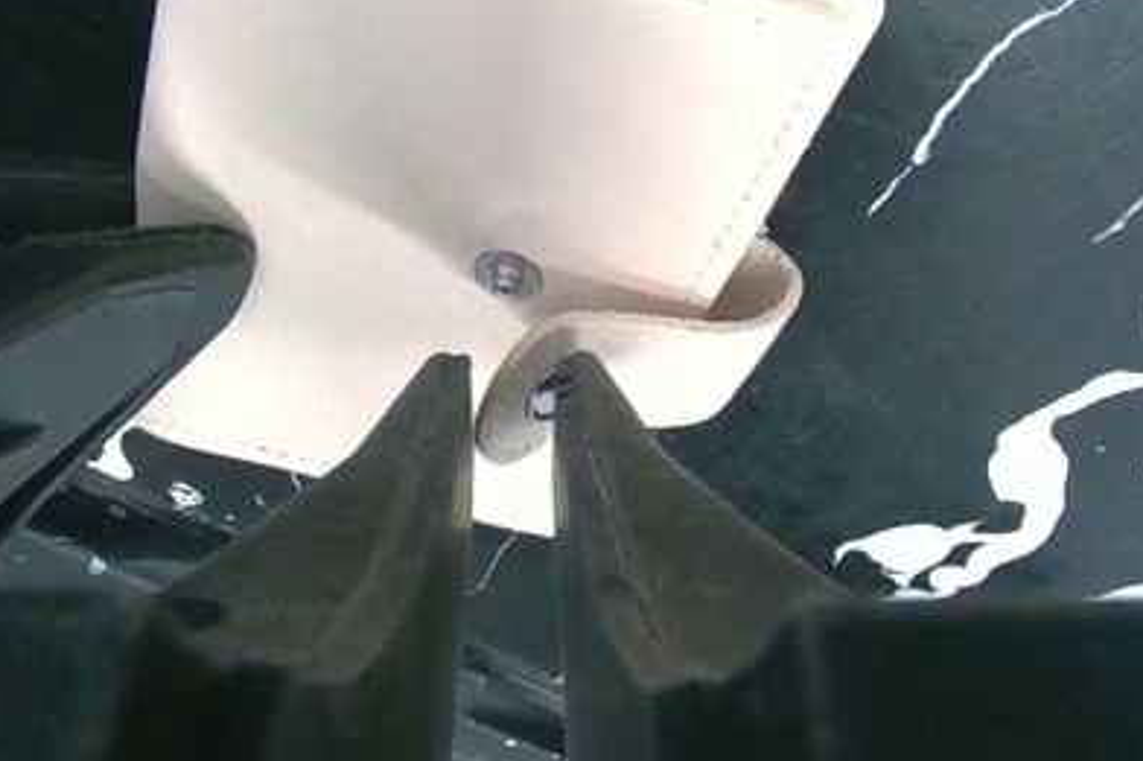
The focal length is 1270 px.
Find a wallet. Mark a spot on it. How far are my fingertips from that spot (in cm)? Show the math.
Where the fingertips would meet: pixel (508, 376), depth ≈ 14.9 cm
Wallet: pixel (500, 68), depth ≈ 14.4 cm
Ahead = object depth - fingertip depth = 14.4 - 14.9 = -0.5 cm
Right of the fingertips ≈ -0.1 cm
Down from the fingertips ≈ -3.6 cm
Total distance = √(ahead² + right² + down²) = √((-0.5)² + (-0.1)² + (-3.6)²) = 3.6 cm
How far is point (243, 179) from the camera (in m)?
0.160
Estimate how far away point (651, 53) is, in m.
0.141
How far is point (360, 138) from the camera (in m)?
0.152
